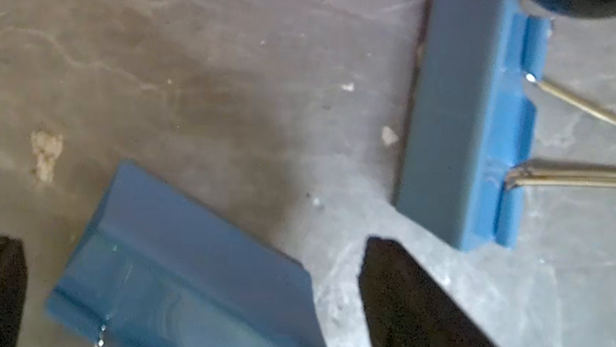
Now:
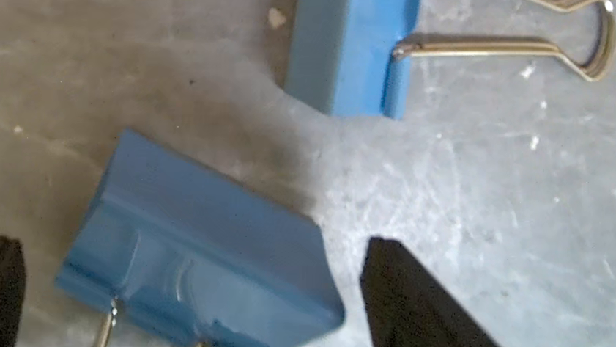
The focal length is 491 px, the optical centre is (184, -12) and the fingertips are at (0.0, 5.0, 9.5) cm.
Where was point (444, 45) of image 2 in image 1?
[550, 173]
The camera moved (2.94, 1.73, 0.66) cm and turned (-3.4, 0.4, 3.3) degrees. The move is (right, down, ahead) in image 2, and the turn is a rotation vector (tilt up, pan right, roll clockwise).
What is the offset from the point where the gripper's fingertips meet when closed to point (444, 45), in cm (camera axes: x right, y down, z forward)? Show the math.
Match in image 1: (550, 173)
Lens distortion: small
Without the rotation = (550, 173) rotated by (3.4, -0.4, -3.3) degrees = (547, 119)
Disparity in x = 547 - 444 = 103 px
Pixels from centre = 547 - 184 = 363 px
Depth = (focal length * move right - pixels from centre * move ahead) / disparity = (491 * 2.94 - 363 * 0.66) / 103 = (1443.54 - 239.58) / 103 = 1203.96 / 103 = 11.7 cm
Right of the camera = (x - centre x) * depth / focal length = (444 - 184) * 11.7 / 491 = 6.2 cm
Down from the camera = (y - centre y) * depth / focal length = (45 - (-12)) * 11.7 / 491 = 1.4 cm
Offset = (right, down, depth) - fingertips = (6.2, 1.4, 11.7) - (0.0, 5.0, 9.5) = (6.2, -3.6, 2.2) cm
Would closing now pinch that exact spot? no
